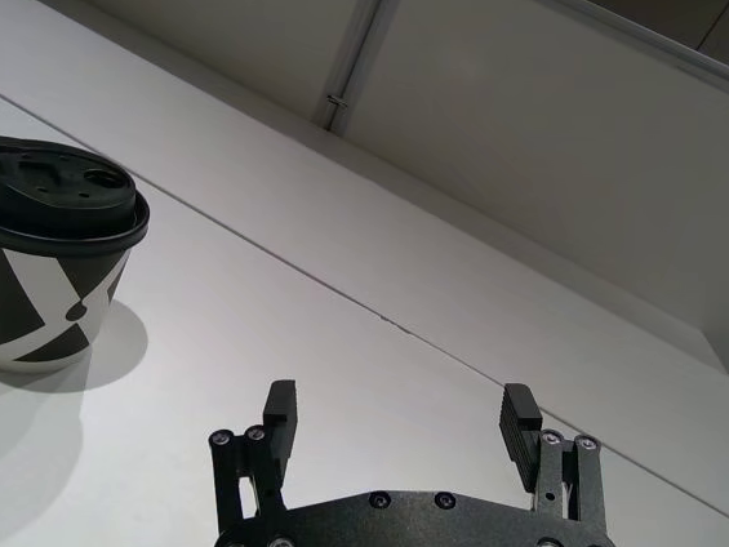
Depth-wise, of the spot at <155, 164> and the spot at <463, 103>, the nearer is the spot at <155, 164>.
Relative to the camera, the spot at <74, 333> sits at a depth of 27.4 centimetres.
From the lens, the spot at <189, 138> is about 59.7 centimetres away.
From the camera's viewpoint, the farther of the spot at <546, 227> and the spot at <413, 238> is the spot at <546, 227>.
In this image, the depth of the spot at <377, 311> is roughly 47.3 centimetres.
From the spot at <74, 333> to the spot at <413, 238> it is 43.1 centimetres.
